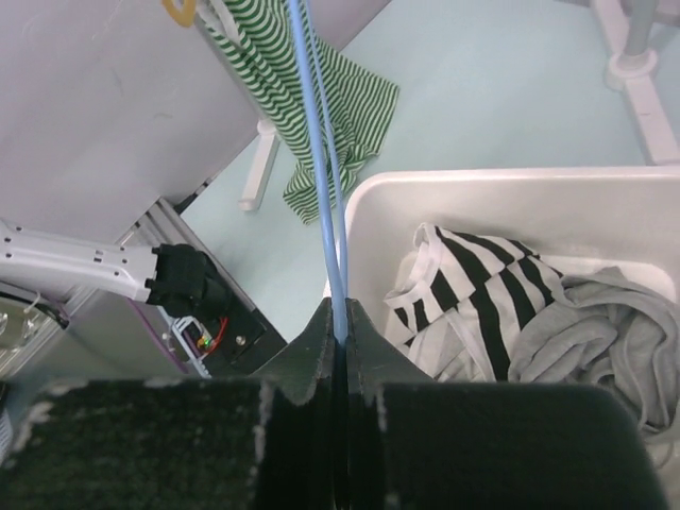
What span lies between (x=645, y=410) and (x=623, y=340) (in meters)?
0.056

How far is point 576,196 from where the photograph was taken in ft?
1.271

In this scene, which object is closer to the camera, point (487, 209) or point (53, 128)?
point (487, 209)

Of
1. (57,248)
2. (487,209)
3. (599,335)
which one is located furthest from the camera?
(57,248)

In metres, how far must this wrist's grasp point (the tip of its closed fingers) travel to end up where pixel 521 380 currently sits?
0.287

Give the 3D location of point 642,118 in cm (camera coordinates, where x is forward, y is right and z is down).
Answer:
(52.4, 38.0, -17.8)

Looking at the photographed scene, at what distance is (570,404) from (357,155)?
2.201 feet

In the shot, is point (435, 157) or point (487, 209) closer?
point (487, 209)

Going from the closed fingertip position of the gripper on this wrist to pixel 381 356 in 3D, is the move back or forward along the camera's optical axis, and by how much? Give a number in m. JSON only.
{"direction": "back", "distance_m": 0.059}

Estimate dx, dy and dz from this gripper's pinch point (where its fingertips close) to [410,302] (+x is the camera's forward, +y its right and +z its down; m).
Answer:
(0.294, 0.072, 0.031)

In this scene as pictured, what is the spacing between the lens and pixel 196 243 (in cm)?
74.6

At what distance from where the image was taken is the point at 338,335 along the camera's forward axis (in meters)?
0.107

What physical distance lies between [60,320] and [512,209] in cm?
82.0

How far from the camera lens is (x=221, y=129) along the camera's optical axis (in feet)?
2.765

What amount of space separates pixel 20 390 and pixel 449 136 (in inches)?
34.86

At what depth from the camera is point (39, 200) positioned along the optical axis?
703mm

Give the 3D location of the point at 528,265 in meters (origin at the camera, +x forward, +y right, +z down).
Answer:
(0.431, 0.192, 0.008)

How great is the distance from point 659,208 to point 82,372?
857 mm

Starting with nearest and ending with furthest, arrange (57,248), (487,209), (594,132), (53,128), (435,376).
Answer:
(435,376) < (487,209) < (57,248) < (594,132) < (53,128)

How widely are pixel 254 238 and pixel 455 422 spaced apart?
0.691m

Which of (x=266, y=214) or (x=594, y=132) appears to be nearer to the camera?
(x=594, y=132)

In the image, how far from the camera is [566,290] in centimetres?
39.5

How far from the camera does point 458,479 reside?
3.0 centimetres

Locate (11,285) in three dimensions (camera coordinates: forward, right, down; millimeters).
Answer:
(753, -612, 51)

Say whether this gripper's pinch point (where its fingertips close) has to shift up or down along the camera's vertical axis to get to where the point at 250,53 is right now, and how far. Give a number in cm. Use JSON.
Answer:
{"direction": "up", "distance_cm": 25.1}

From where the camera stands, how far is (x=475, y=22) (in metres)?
0.727

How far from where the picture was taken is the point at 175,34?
2.270 ft
